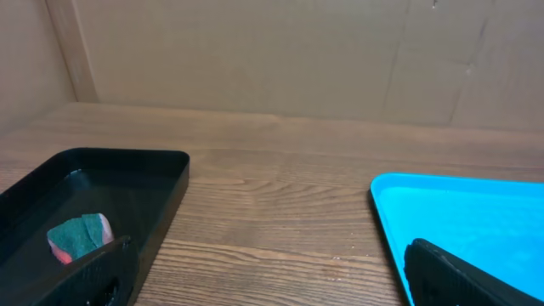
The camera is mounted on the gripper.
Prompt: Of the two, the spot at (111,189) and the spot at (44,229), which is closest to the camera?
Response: the spot at (44,229)

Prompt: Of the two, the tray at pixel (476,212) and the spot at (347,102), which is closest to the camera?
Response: the tray at pixel (476,212)

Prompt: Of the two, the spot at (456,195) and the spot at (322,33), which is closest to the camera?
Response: the spot at (456,195)

